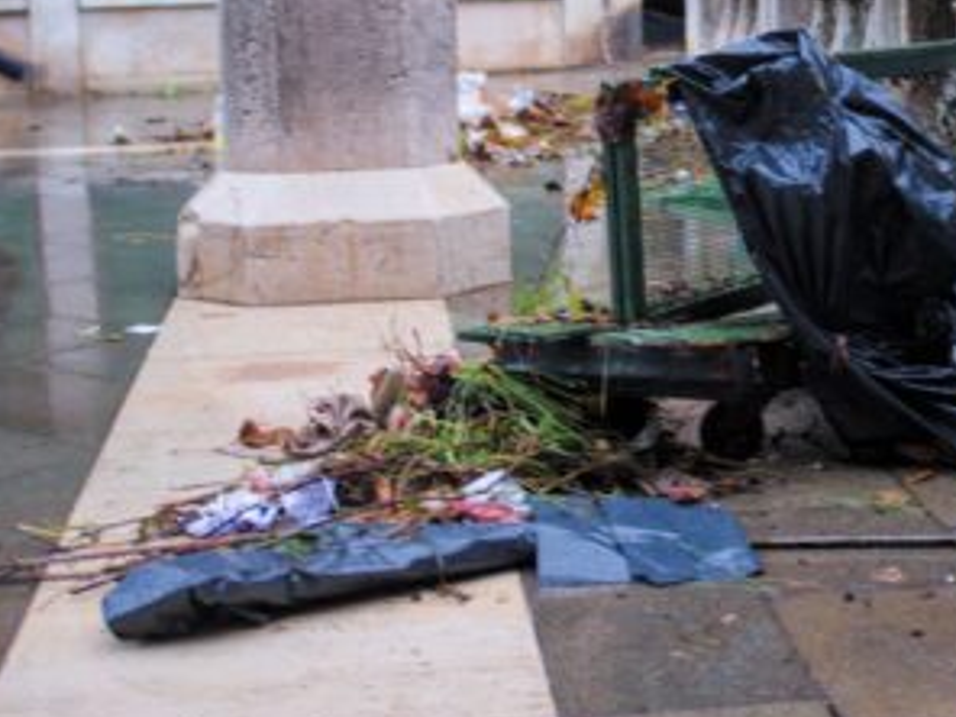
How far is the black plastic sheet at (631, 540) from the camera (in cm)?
334.4
